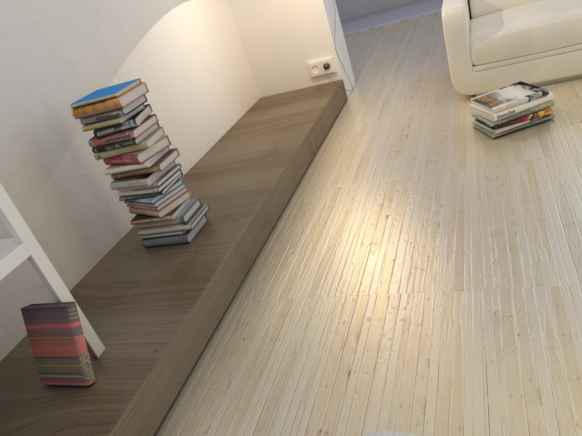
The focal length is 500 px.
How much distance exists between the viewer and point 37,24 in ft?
7.08

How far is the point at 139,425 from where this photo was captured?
4.78 feet

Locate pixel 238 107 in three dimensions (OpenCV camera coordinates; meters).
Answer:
(-0.39, -0.83, 3.77)

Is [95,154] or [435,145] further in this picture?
[435,145]

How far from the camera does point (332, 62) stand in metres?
3.80

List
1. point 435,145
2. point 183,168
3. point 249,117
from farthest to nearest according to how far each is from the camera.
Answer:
point 249,117 → point 183,168 → point 435,145

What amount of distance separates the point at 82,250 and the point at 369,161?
1539mm

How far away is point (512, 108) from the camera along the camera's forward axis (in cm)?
250

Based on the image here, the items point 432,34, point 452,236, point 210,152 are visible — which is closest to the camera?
point 452,236

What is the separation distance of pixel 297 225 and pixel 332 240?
0.26 meters

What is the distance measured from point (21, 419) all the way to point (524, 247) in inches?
67.8

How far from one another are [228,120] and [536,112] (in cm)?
200

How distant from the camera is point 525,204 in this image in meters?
1.98

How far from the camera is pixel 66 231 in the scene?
2176 mm

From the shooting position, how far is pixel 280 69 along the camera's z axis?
3.96 m

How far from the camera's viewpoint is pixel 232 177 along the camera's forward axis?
2749mm

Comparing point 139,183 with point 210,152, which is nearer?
point 139,183

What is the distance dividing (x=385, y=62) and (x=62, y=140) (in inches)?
125

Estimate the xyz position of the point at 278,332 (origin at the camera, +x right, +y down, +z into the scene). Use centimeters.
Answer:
(-4, 40, 177)

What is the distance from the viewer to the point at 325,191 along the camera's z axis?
263cm

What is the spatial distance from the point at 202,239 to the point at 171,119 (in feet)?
3.52

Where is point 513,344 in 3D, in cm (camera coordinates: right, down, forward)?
(63, 36, 142)

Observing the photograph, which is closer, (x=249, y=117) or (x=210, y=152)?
(x=210, y=152)
